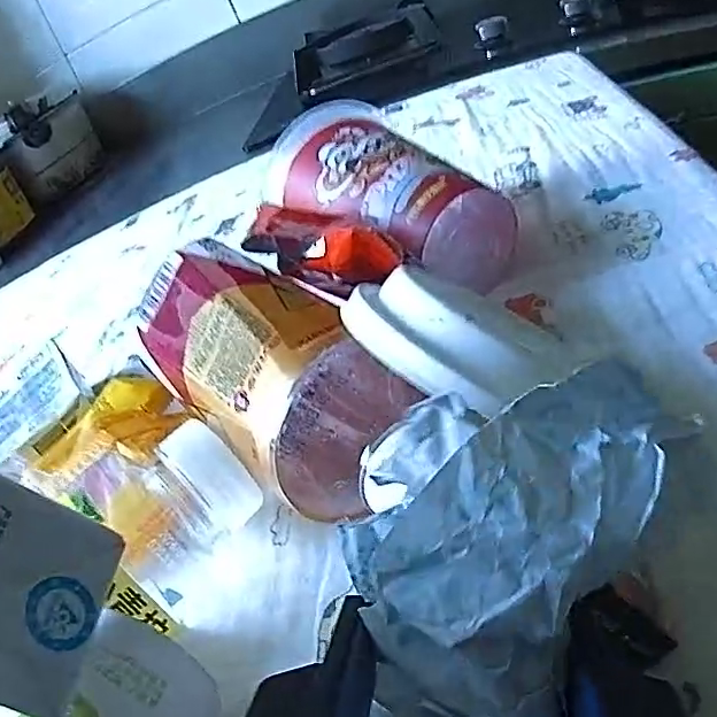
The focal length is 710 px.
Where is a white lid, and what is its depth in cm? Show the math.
Location: (190, 450)
Opposite edges: (175, 430), (251, 518)
Size in pixels = √((251 - 175)² + (518 - 430)²) = 116 px
Real size ≈ 4.1 cm
Depth = focal length · real size / size in pixels = 710 · 4.1 / 116 = 25.1 cm
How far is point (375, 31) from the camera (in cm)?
83.5
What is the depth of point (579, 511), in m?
0.109
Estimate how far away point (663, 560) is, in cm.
19.4
